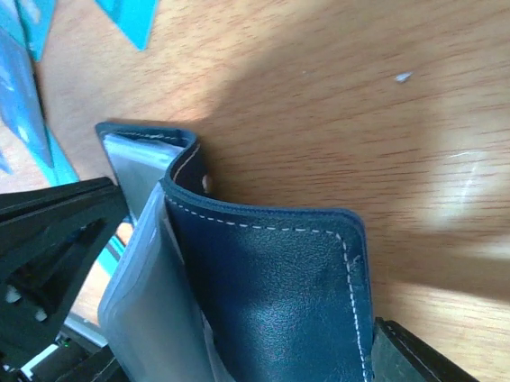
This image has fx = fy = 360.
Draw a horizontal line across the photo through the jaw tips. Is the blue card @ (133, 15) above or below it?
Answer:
above
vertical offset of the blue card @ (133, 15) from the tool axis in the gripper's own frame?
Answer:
up by 8.0cm
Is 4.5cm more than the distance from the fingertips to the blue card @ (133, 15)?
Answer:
no
